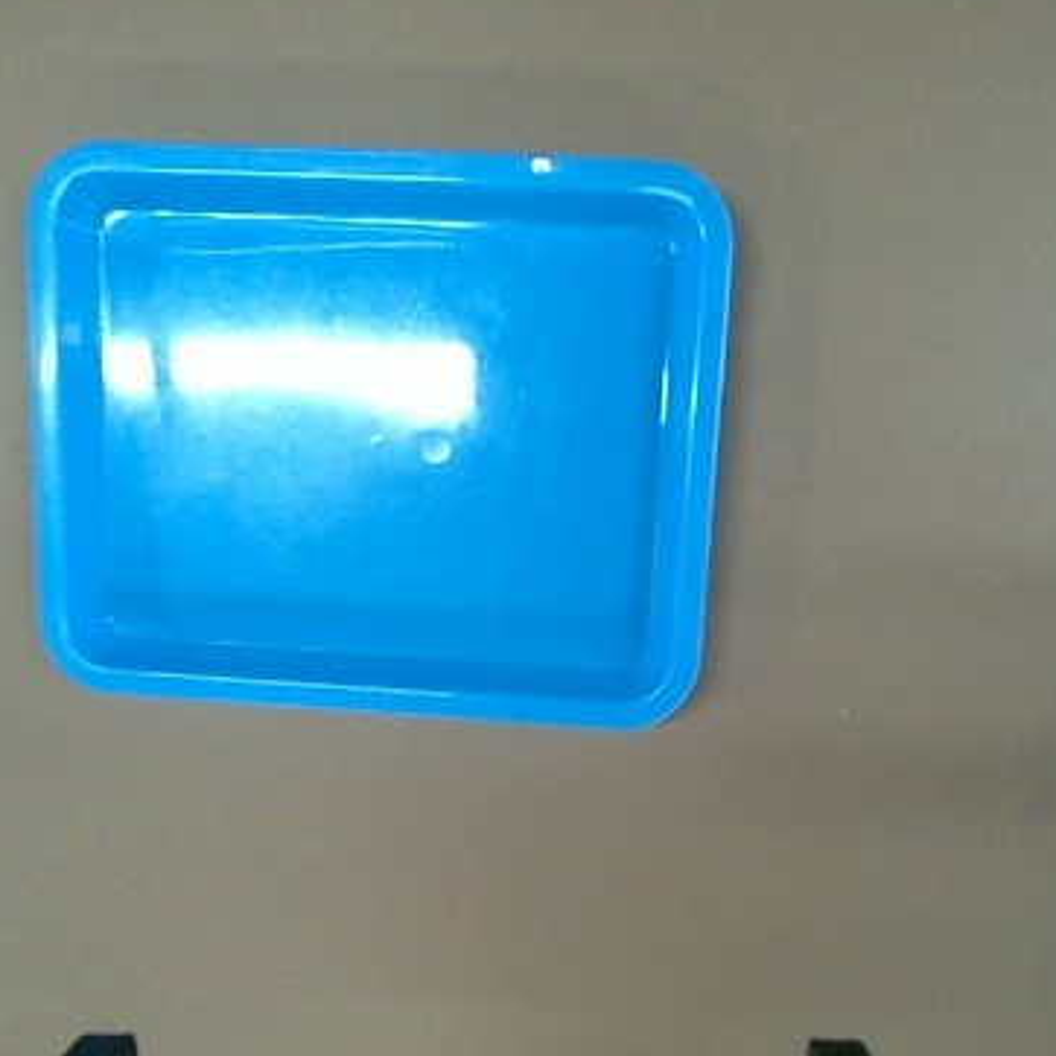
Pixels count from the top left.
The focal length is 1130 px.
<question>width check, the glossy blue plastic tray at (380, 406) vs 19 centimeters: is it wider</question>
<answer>yes</answer>
